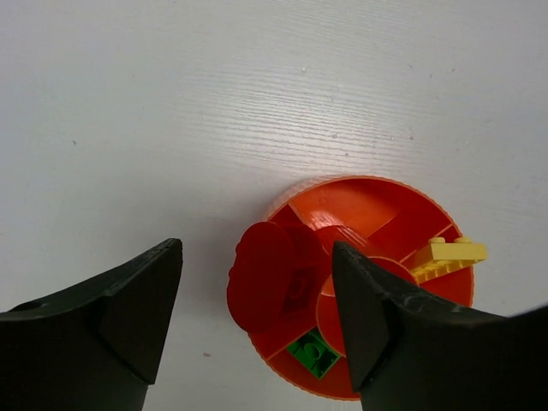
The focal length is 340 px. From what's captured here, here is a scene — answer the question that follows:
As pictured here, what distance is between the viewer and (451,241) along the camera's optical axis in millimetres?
209

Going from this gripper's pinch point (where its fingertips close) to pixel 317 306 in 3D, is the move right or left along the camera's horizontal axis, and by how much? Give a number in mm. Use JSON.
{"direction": "right", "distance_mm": 33}

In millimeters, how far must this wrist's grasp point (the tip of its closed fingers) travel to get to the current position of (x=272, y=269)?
35

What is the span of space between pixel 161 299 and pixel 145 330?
0.051ft

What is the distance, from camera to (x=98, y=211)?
0.297 meters

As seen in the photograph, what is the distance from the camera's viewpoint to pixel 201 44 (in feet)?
0.925

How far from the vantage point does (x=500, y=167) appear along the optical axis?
29.8 centimetres

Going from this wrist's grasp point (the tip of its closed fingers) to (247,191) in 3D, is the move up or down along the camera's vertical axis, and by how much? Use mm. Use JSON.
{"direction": "up", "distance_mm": 32}

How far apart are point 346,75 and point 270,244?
18.2 centimetres

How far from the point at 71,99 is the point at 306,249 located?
244mm

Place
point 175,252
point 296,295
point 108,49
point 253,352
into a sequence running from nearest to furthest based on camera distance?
1. point 175,252
2. point 296,295
3. point 108,49
4. point 253,352

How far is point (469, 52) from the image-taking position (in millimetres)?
286

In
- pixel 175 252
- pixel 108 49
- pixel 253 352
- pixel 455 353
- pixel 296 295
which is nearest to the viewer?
pixel 455 353

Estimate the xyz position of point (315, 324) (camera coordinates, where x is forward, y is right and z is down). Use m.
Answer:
(0.209, 0.030, 0.072)

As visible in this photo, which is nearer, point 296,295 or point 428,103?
point 296,295

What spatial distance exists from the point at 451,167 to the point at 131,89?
288 mm

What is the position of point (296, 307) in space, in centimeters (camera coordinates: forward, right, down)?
(18.7, 1.6, 5.5)

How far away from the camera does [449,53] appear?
11.26 inches

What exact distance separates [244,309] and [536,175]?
0.958ft

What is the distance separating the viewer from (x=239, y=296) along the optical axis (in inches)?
7.56

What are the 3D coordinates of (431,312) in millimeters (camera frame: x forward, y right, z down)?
(71, 35, 22)

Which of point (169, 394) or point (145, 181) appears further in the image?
point (169, 394)

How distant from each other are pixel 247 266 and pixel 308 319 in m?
0.056

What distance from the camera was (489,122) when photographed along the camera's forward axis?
0.293m

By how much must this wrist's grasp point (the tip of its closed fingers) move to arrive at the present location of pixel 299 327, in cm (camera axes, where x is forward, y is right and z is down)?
(6.2, 2.5, 5.8)

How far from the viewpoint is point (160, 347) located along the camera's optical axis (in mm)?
124
